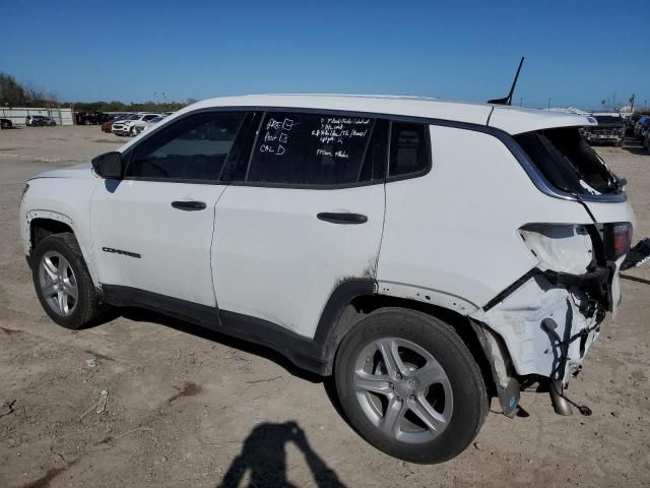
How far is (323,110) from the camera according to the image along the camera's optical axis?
3.05 m

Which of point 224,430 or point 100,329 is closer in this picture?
point 224,430

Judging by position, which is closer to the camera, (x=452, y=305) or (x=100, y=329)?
(x=452, y=305)

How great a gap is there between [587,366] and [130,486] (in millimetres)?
3232

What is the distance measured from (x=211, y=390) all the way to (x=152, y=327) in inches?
49.1

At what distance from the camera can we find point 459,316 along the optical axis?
2693 mm

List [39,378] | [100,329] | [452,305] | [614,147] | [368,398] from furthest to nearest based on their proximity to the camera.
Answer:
[614,147], [100,329], [39,378], [368,398], [452,305]

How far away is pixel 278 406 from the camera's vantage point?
11.0ft

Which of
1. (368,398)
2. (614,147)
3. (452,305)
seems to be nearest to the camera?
(452,305)

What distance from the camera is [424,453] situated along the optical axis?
9.10 feet

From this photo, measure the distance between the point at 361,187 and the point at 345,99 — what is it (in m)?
0.63

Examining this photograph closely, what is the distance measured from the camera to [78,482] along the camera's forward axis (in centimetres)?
264

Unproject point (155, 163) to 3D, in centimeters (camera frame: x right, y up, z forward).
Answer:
(-119, 57, 365)

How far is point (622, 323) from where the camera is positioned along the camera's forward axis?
466 centimetres

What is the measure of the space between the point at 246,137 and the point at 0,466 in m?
2.26

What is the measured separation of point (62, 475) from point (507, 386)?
7.58 ft

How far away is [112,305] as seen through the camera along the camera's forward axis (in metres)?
4.21

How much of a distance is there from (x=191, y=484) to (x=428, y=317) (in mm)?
1474

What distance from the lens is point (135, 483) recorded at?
8.68 feet

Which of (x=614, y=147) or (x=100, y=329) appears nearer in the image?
(x=100, y=329)

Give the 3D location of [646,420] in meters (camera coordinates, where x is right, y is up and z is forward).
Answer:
(2.00, -1.10, 3.24)

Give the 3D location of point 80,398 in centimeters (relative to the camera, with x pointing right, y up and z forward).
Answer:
(-159, -100, 338)

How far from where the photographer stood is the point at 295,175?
3.04 meters
